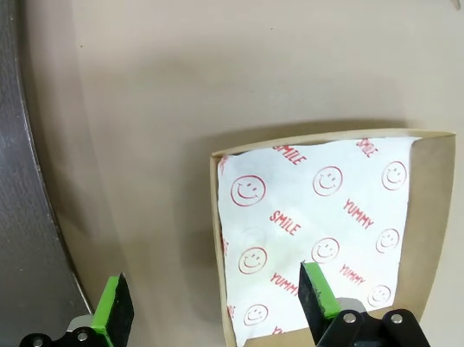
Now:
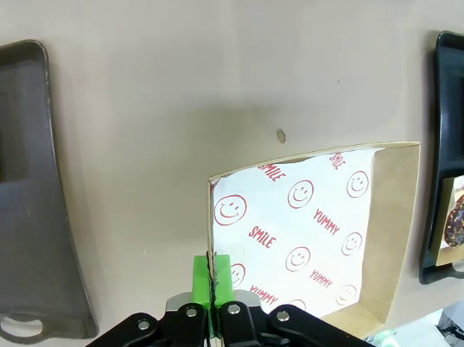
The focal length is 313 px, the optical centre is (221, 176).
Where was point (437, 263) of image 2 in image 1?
out of view
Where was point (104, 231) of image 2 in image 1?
[133, 195]
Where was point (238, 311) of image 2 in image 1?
on the gripper
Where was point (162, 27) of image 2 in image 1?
out of view
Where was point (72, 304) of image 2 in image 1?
hidden
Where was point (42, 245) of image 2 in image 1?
[9, 237]
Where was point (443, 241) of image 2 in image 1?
out of view
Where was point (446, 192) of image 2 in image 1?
out of view
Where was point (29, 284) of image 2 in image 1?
[2, 310]
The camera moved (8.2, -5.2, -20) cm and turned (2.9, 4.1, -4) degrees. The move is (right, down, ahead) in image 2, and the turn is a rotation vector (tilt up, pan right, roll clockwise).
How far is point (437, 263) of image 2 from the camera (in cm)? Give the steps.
Same point in image 1: out of view, so can't triangulate
Depth by eye ≈ 39.3 cm
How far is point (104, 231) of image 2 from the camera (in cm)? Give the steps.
Same point in image 1: (133, 195)
Lens distortion: too large to triangulate
Depth by eye ≈ 36.0 cm
